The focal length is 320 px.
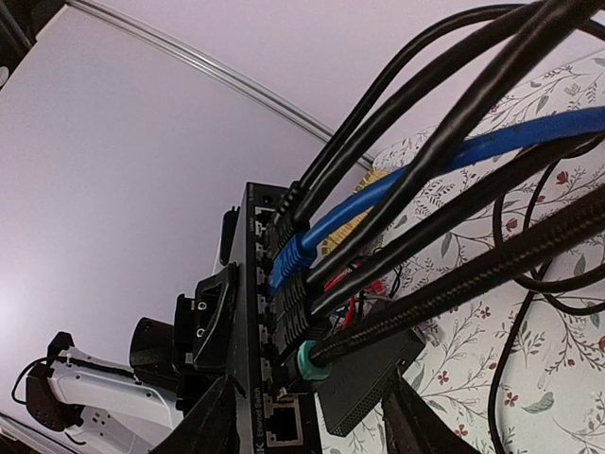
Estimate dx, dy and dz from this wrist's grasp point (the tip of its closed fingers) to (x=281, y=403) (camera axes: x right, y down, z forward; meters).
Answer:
(-0.010, 0.013, 0.013)

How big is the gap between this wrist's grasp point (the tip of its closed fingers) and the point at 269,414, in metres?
0.023

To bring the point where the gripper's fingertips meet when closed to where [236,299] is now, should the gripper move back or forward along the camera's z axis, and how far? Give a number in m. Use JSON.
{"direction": "forward", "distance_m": 0.073}

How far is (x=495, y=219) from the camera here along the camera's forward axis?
311 mm

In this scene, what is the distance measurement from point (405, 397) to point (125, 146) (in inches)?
28.90

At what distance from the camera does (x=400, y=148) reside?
64.7 centimetres

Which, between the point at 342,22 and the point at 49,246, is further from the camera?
the point at 49,246

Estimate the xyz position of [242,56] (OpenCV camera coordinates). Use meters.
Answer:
(-0.135, -0.370, 0.631)

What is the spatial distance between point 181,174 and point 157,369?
1.623 ft

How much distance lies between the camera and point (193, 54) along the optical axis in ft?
2.190

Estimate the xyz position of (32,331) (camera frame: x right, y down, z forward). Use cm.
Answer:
(-61.8, 24.1, 52.4)

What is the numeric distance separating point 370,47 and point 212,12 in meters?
0.321

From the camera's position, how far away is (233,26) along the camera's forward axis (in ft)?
1.780

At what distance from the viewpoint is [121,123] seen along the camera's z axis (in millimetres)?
627

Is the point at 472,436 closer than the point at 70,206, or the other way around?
the point at 472,436

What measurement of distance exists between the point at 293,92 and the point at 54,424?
0.760 m

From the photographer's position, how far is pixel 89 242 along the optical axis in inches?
23.30

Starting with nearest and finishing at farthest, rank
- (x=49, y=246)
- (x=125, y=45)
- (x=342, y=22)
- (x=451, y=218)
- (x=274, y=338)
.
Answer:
(x=451, y=218)
(x=274, y=338)
(x=342, y=22)
(x=49, y=246)
(x=125, y=45)

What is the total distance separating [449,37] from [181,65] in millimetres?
602

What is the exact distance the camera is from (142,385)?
0.976 ft

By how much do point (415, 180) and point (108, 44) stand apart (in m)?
0.867

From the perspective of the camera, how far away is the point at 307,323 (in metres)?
0.095

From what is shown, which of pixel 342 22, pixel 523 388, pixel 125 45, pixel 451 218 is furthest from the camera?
pixel 125 45

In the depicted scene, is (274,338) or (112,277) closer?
(274,338)

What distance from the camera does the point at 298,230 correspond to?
12.3 cm

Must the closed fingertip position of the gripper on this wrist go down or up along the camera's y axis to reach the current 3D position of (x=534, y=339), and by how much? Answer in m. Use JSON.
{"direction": "down", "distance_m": 0.041}

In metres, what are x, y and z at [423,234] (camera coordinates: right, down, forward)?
(0.029, 0.002, 0.073)
